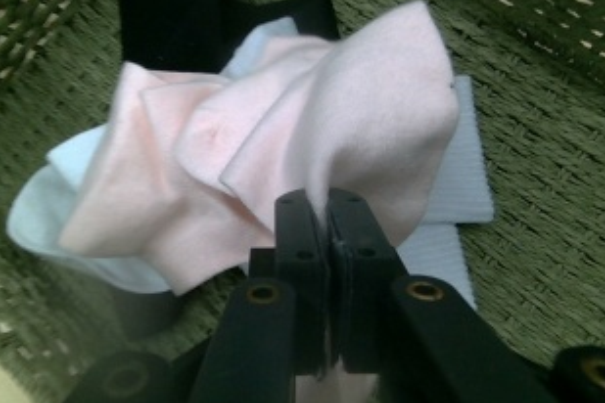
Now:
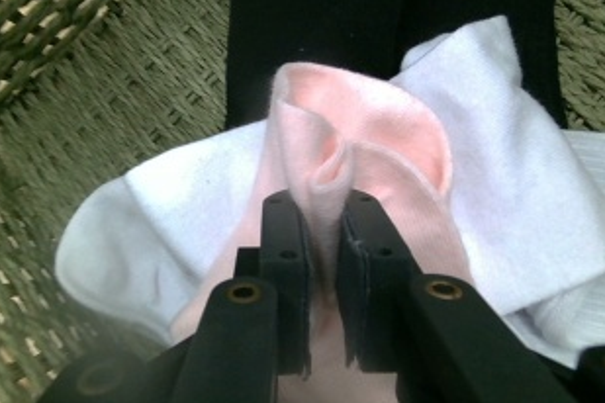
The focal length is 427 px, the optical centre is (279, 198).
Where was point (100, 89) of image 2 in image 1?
[36, 110]
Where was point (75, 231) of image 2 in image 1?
[21, 204]
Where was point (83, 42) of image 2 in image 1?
[19, 78]
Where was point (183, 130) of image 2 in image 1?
hidden
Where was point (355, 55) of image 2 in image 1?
[196, 57]
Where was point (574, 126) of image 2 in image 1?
hidden
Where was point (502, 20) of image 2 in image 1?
[288, 20]
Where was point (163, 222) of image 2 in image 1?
[76, 184]
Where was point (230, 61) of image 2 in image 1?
hidden
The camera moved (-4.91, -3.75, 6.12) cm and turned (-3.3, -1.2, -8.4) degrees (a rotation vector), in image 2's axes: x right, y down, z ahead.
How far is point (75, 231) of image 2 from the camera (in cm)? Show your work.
Same point in image 1: (21, 204)
Lens distortion: small
Without the rotation = (21, 204) rotated by (3.3, 1.2, 8.4) degrees = (36, 143)
Parallax in y = 143 − 231 = -88 px
Pixels from centre = 143 − 198 = -55 px
Depth = (focal length × move down − pixels from centre × move ahead) / parallax = (427 × (-3.75) − (-55) × 6.12) / (-88) = (-1601.25 − (-336.6)) / (-88) = -1264.65 / (-88) = 14.4 cm
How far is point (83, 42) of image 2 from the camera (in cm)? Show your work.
Same point in image 1: (19, 78)
Lens distortion: small
Without the rotation = (19, 78) rotated by (3.3, 1.2, 8.4) degrees = (48, 16)
Parallax in x = 48 − 83 = -35 px
Pixels from centre = 48 − 279 = -231 px
Depth = (focal length × move right − pixels from centre × move ahead) / parallax = (427 × (-4.91) − (-231) × 6.12) / (-35) = (-2096.57 − (-1413.72)) / (-35) = -682.85 / (-35) = 19.5 cm
